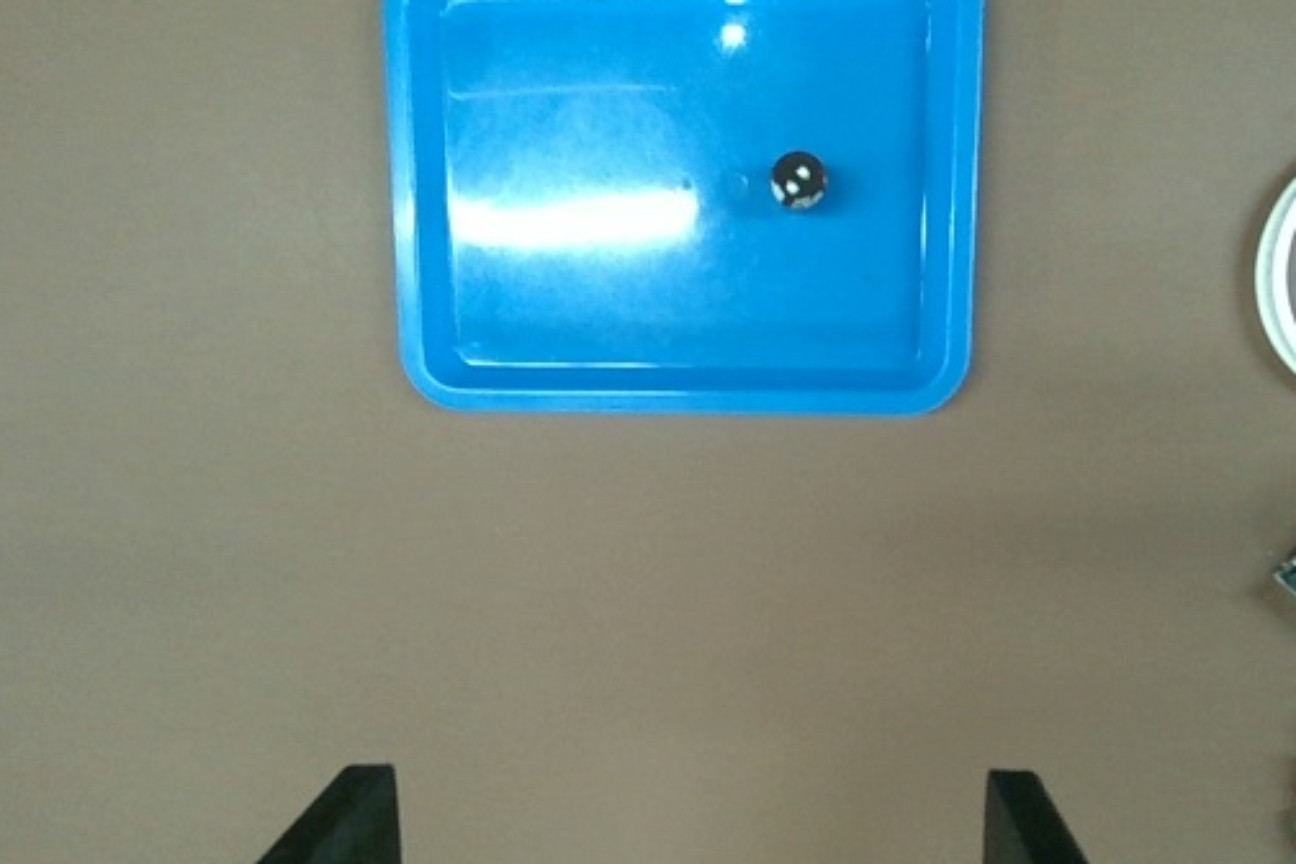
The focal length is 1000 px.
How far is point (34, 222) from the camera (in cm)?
60.8
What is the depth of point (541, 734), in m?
0.650
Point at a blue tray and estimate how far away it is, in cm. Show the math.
Location: (600, 91)
Endpoints: (394, 173), (975, 173)
Apparent span = 975 - 394 = 581 px
Actual span ≈ 33.1 cm
Distance from the camera = focal length × actual span / apparent span = 1000 × 33.1 / 581 = 57.0 cm
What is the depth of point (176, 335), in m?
0.616
